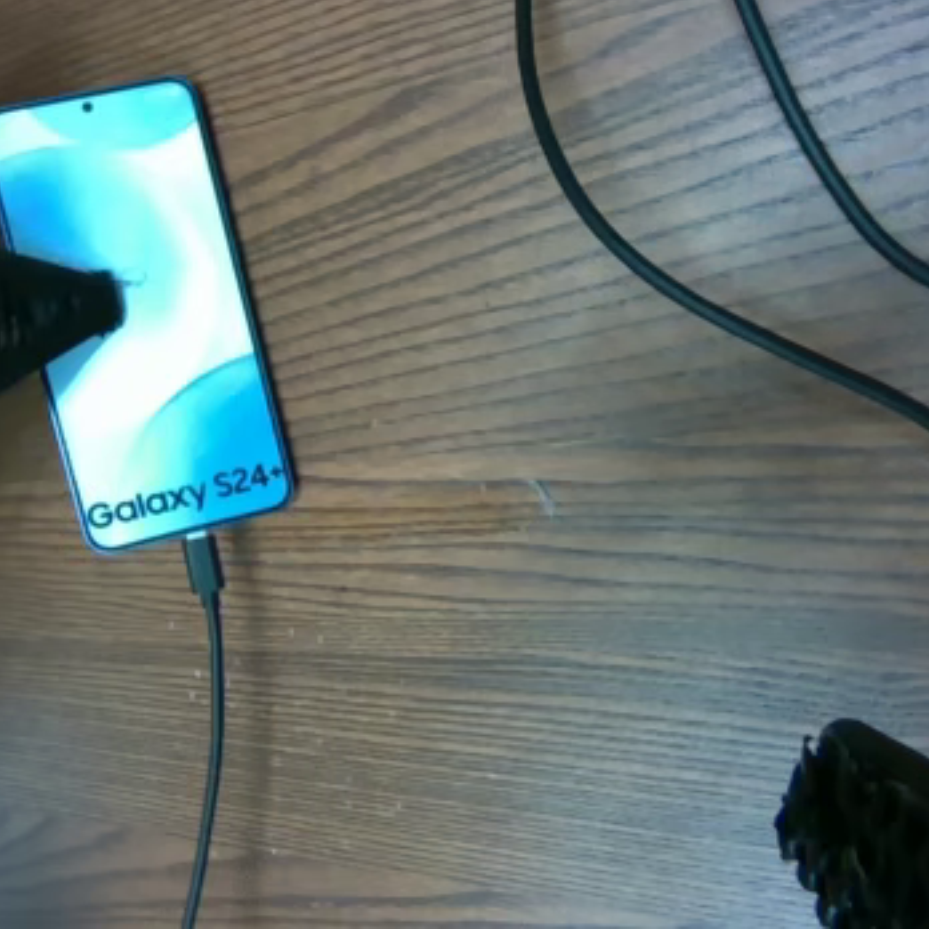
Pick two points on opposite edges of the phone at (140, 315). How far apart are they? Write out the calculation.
Physical size ~ 15.9 cm
Edges: (83, 95), (196, 529)
Apparent size = sqrt((196 - 83)**2 + (529 - 95)**2) = 448 px
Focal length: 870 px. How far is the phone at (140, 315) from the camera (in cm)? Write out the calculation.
Distance = focal length * physical size / apparent size = 870 * 15.9 / 448 = 30.9 cm
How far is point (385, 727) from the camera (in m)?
0.33
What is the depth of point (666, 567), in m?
0.27
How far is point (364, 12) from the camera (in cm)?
28.1
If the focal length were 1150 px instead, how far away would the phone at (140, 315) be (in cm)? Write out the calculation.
Distance = focal length * physical size / apparent size = 1150 * 15.9 / 448 = 40.8 cm
